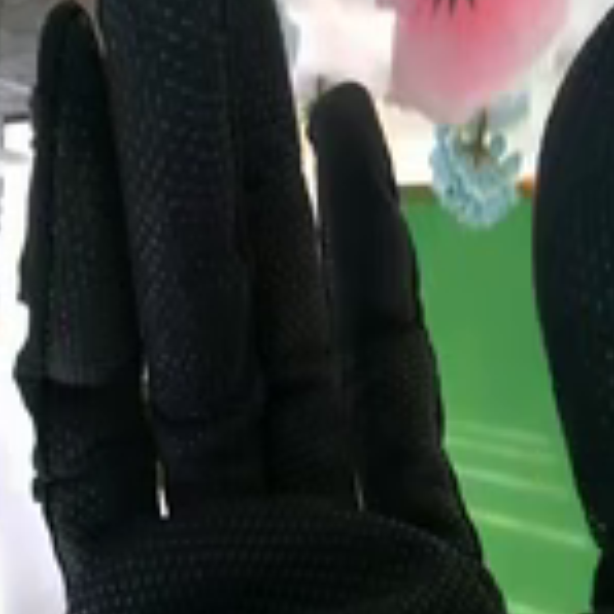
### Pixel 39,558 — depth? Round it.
304 cm

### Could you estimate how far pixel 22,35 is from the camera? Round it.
235 cm

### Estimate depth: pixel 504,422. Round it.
116 cm

